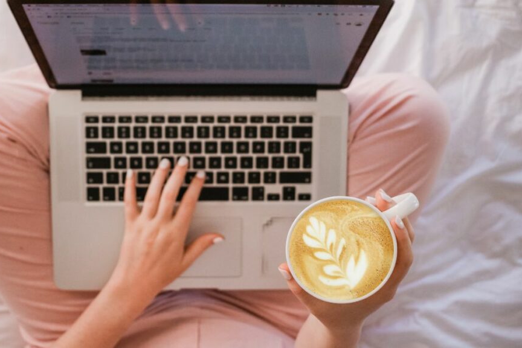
Q1. Find the distance between the white ceramic mug and the camera. [centimeters]
A1. 72.7

Q2. What's the camera's distance to the coffee cup, in centimeters?
A2. 72.2

Q3. Tell me the distance from the viewpoint to the laptop keyboard. [centimeters]
A3. 92.0

Q4. What's the range from the camera to the spot at pixel (188, 260), in centimeters?
A4. 92.7

